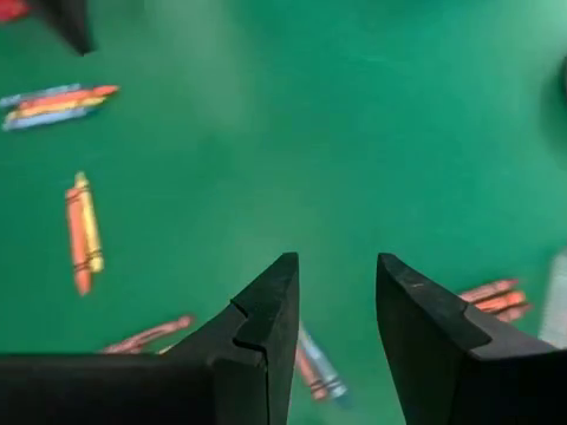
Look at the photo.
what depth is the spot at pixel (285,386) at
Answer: In this image, the depth of the spot at pixel (285,386) is roughly 3.1 inches.
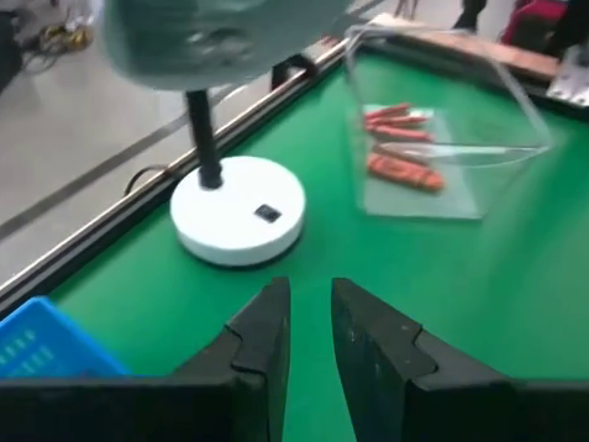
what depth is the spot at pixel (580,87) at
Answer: In this image, the depth of the spot at pixel (580,87) is roughly 22.2 inches.
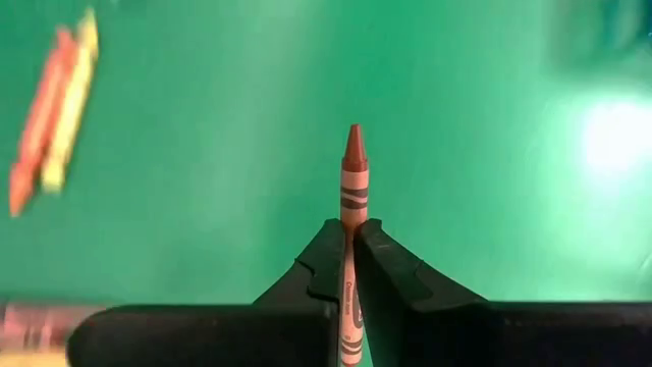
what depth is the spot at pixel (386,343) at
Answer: In this image, the depth of the spot at pixel (386,343) is roughly 2.9 inches.
